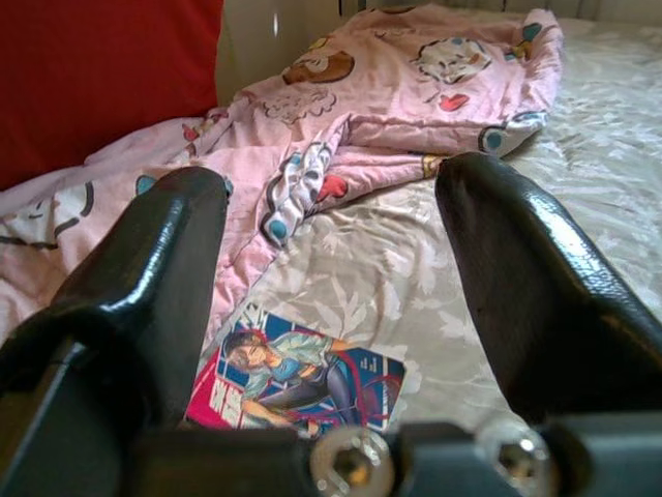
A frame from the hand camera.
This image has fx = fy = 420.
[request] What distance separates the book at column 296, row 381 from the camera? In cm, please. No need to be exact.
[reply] About 47 centimeters from the camera.
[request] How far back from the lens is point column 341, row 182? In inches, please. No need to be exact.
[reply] 28 inches or so.
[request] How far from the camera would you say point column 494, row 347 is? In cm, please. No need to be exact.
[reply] It's about 8 centimeters away.
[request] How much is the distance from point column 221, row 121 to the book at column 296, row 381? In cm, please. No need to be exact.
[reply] Looks like 61 centimeters.
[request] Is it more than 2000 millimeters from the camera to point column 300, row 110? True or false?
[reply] false
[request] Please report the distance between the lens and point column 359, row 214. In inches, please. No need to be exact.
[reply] The camera is 27 inches from point column 359, row 214.
